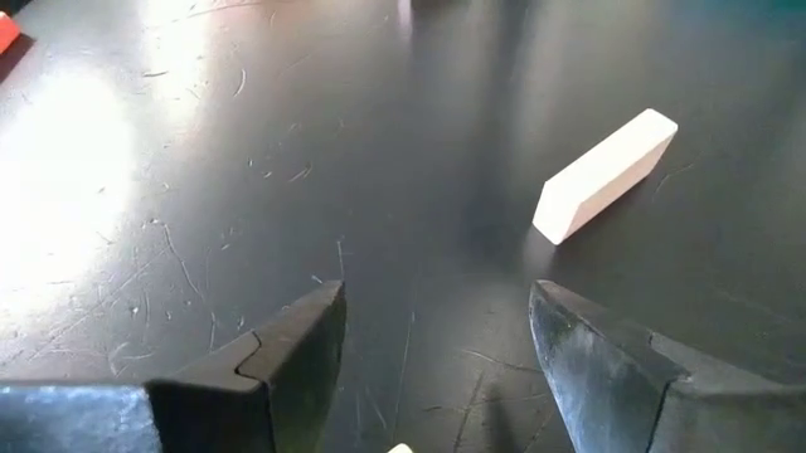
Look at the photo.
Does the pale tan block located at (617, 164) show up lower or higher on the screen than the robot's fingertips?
Higher
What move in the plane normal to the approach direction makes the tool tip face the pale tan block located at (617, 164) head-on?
Right 7.0 centimeters, up 2.7 centimeters
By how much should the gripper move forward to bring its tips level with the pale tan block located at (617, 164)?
Approx. 5.7 centimeters
